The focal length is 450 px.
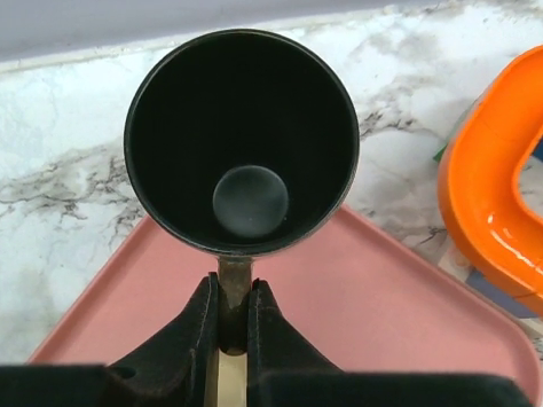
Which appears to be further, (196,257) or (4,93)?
(4,93)

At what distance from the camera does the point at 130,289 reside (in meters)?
0.24

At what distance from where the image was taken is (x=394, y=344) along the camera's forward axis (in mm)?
234

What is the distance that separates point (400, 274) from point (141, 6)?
8.28 inches

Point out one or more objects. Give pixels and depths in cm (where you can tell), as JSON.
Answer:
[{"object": "black cup", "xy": [241, 143]}, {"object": "pink tray", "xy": [392, 287], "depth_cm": 24.2}]

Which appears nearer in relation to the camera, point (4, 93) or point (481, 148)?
point (481, 148)

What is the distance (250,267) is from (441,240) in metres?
0.16

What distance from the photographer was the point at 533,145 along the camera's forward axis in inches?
8.24

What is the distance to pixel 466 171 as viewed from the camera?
8.17 inches

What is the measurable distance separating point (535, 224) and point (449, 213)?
0.04m

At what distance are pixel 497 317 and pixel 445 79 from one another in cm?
14.4

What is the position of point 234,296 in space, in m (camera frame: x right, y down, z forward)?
(-0.011, 0.026, 0.125)

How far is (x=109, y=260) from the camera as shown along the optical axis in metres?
0.23

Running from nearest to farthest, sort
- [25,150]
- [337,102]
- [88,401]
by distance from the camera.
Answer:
[88,401] < [337,102] < [25,150]

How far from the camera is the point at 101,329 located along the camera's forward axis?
23.0 centimetres

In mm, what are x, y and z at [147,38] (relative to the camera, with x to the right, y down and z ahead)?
(-78, -102, 283)

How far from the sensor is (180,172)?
157mm

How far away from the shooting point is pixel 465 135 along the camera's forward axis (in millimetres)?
213
